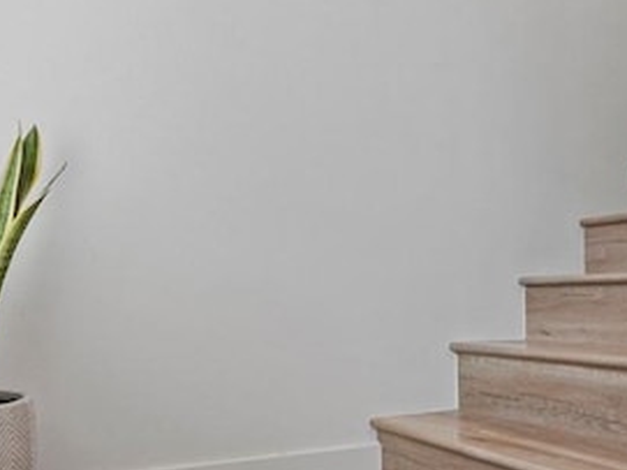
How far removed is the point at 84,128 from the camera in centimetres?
166

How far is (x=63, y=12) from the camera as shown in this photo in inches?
65.3

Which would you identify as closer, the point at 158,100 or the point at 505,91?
the point at 158,100

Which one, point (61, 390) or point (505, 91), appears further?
point (505, 91)

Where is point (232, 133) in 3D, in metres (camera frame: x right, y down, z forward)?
(-0.17, -0.22, 1.79)

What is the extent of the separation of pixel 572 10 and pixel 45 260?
1.57 metres

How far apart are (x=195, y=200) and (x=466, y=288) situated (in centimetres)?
73

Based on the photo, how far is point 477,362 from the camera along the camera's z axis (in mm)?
1907

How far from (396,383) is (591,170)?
0.88 m

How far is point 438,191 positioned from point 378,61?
1.14 feet

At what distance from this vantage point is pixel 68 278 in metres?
1.62

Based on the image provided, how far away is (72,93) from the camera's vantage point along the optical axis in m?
1.66

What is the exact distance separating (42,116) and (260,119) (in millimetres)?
450

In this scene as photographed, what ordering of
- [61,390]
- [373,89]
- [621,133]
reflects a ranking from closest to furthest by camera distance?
[61,390] < [373,89] < [621,133]

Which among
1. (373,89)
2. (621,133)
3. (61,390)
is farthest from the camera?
(621,133)

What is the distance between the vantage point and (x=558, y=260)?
7.09ft

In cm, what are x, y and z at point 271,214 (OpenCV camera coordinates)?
(-9, -4, 181)

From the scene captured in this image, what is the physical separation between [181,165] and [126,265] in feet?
0.79

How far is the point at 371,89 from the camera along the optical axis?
76.8 inches

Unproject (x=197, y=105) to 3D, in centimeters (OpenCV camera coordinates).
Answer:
(-24, -27, 176)

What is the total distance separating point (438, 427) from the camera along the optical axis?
1752 mm

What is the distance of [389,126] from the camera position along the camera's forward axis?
1.96 metres

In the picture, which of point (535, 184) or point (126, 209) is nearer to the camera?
point (126, 209)
